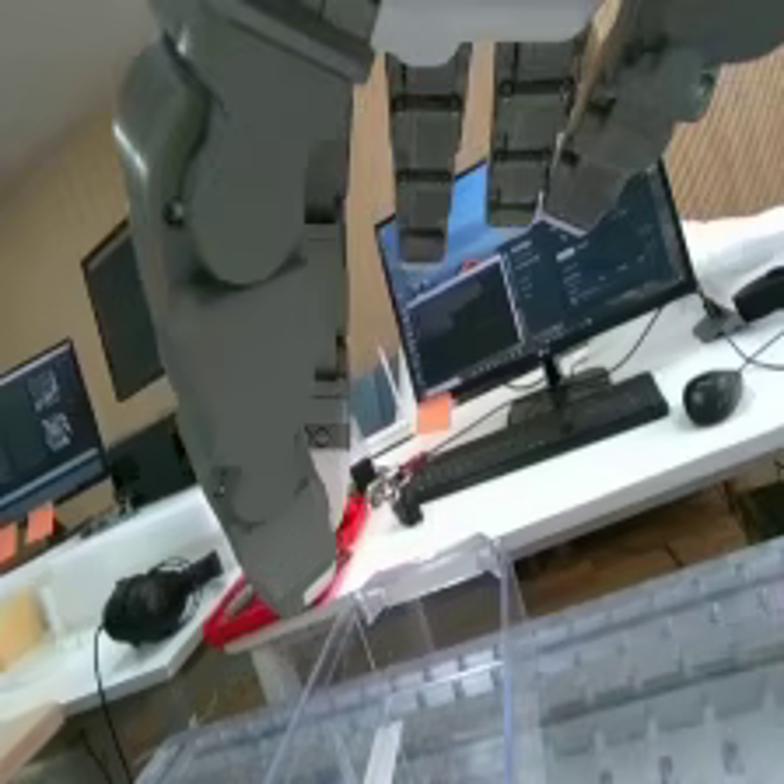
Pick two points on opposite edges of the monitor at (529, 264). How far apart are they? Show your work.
Real size ≈ 54.3 cm
Edge pixels: (393, 303), (676, 223)
Size in pixels = √((676 - 393)² + (303 - 223)²) = 294 px
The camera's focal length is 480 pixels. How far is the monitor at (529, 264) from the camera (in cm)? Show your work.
Distance = focal length × real size / size in pixels = 480 × 54.3 / 294 = 88.7 cm
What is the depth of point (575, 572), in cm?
181.5
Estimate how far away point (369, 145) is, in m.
2.729
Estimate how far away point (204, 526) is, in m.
0.984
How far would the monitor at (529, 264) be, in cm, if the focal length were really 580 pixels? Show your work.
Distance = focal length × real size / size in pixels = 580 × 54.3 / 294 = 107.1 cm
